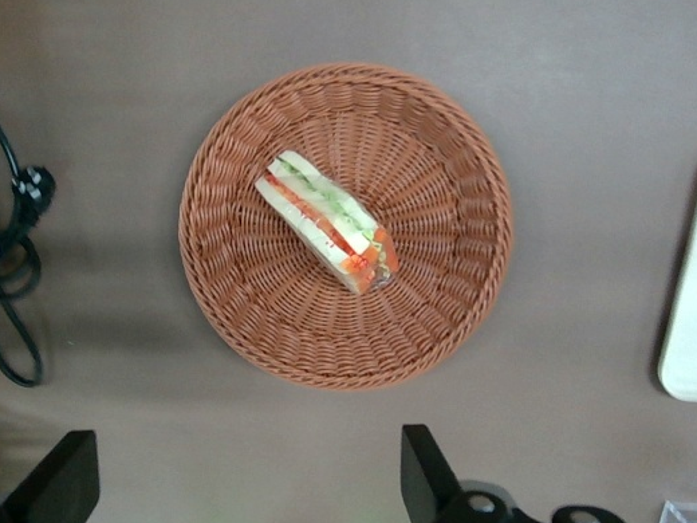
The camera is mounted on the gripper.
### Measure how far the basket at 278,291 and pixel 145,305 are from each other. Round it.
about 14 centimeters

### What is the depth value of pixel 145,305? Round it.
about 52 centimeters

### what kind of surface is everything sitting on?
a plain, smooth greyish surface

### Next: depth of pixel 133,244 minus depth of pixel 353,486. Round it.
about -8 centimeters

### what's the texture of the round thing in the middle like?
it has a woven wicker texture with strands radiating out from the center.

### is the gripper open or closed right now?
open, with the jaws apart

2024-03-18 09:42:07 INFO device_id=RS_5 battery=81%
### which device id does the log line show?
RS_5

